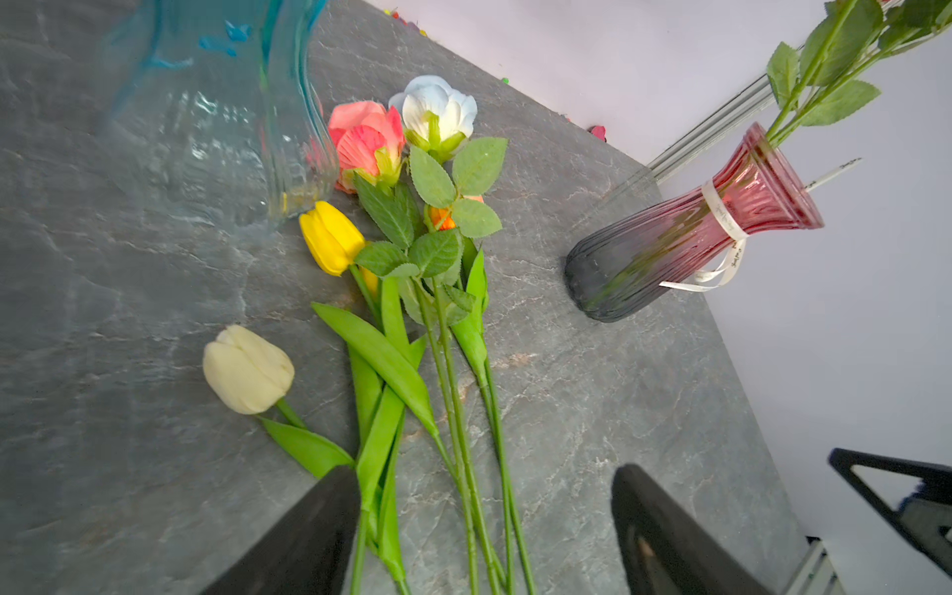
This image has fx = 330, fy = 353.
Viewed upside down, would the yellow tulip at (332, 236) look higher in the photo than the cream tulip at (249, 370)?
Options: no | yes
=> no
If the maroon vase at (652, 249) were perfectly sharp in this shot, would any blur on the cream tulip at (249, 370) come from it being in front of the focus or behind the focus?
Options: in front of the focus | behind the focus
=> in front of the focus
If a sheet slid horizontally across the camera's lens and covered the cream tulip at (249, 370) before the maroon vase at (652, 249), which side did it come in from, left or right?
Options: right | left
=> left
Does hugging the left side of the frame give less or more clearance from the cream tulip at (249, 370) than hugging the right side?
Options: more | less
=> less
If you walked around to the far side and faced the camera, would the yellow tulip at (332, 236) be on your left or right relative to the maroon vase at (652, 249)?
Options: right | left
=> right
